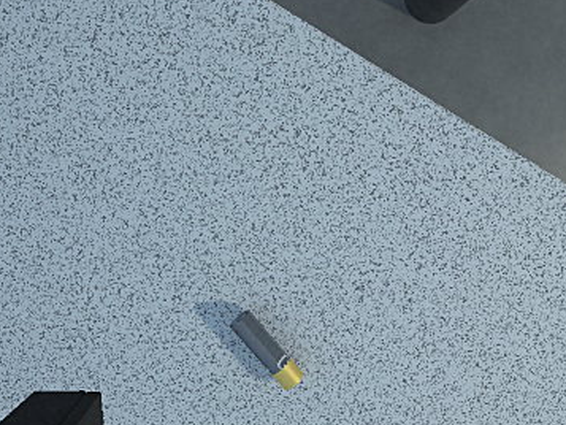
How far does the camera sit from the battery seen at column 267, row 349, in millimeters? 310 mm
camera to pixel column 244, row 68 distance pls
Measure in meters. 0.302 m
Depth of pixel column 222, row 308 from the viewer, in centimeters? 32.2 cm
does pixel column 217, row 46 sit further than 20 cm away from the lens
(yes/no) yes
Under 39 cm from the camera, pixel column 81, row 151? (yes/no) yes
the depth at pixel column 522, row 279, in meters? 0.311 m
